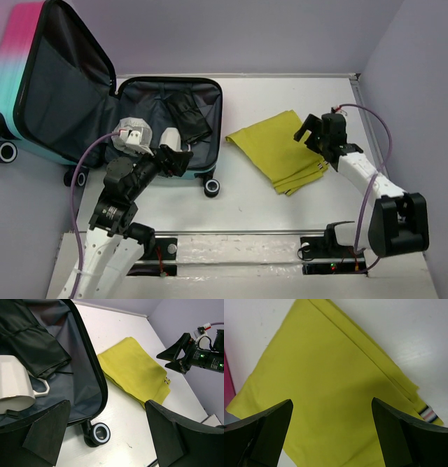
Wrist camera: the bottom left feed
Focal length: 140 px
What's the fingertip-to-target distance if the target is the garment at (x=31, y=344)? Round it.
12 inches
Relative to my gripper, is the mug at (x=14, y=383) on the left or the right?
Left
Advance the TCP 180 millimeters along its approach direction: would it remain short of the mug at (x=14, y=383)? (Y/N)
N
